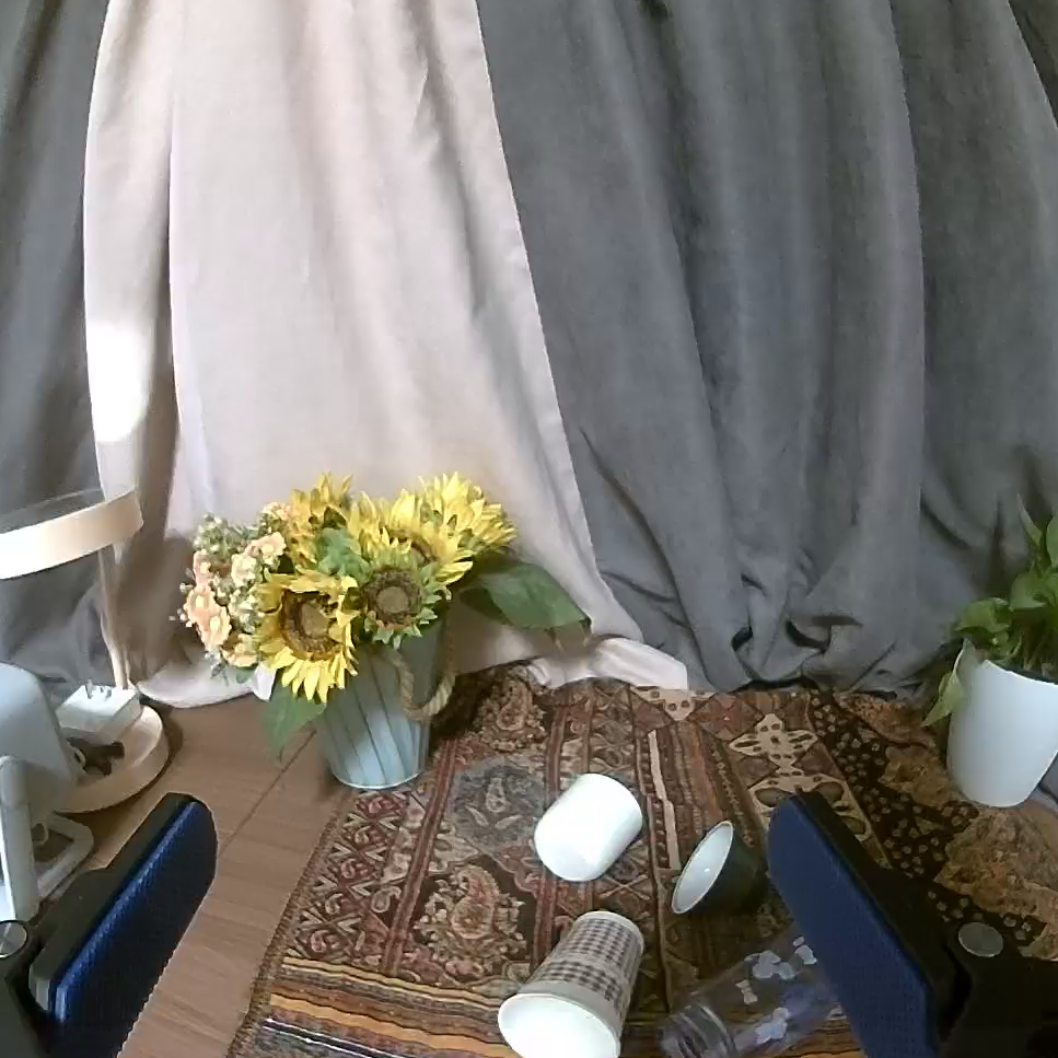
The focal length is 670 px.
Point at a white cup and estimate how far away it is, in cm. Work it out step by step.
Location: (593, 818)
Endpoints: (550, 870), (624, 785)
Apparent size = √((624 − 550)² + (870 − 785)²) = 113 px
Actual size ≈ 8.6 cm
Depth = focal length × actual size ÷ apparent size = 670 × 8.6 ÷ 113 = 51.0 cm
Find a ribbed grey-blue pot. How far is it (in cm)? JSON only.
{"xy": [374, 750], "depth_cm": 58.1}
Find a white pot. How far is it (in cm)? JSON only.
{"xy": [1012, 720], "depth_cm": 44.8}
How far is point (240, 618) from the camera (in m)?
0.463
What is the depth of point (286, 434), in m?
0.611
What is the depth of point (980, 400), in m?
0.477
